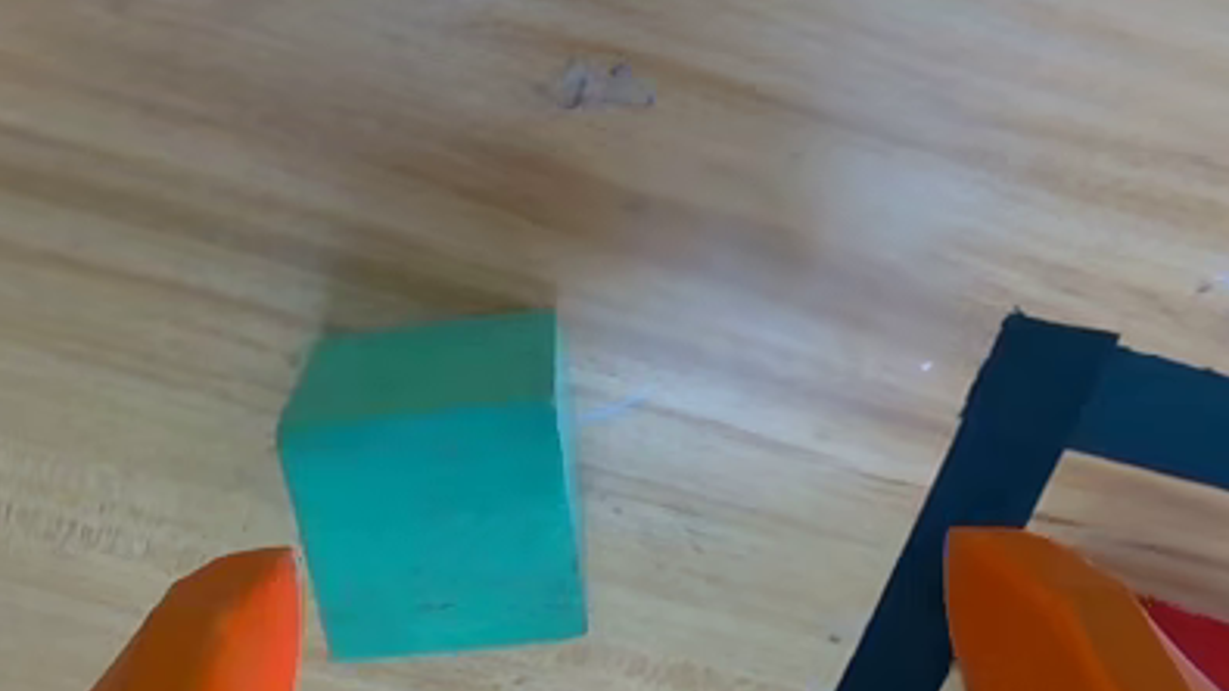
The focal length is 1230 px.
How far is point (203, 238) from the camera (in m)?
0.200
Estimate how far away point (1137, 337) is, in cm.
20.6
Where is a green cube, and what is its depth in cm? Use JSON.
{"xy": [434, 487], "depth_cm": 17.5}
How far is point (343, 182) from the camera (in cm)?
19.5
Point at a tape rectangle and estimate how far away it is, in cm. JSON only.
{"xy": [1018, 427], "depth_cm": 21.4}
